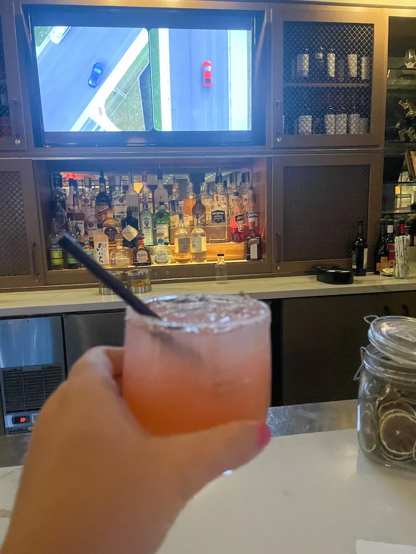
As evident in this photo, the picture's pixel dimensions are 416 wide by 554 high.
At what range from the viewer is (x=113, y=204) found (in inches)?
99.4

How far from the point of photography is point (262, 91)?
7.65ft

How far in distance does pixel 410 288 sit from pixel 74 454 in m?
2.23

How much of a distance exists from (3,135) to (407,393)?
230 centimetres

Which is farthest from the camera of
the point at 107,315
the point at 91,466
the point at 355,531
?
the point at 107,315

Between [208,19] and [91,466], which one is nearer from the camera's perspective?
[91,466]

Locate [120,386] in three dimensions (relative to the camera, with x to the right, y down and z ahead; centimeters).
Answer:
(-12, 16, 59)

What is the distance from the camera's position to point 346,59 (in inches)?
95.1

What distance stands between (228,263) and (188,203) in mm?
477

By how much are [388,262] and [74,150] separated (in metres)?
1.92

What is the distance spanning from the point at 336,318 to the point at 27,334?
1.56 meters

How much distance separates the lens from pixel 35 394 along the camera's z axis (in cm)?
203

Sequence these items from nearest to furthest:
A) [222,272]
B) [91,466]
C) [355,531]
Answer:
[91,466], [355,531], [222,272]

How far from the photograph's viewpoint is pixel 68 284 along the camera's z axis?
7.64 ft

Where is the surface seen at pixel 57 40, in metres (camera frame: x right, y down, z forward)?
(-0.79, -1.24, 2.17)

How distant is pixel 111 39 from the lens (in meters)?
2.22

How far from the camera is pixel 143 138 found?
2.27 metres

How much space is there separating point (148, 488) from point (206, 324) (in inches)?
7.1

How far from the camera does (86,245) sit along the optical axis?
2516mm

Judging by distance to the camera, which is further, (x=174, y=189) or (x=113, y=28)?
(x=174, y=189)

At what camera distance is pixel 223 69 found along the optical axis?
235 centimetres

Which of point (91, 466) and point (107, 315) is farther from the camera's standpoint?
point (107, 315)

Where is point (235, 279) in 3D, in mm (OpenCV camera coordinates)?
(160, 12, 2459)
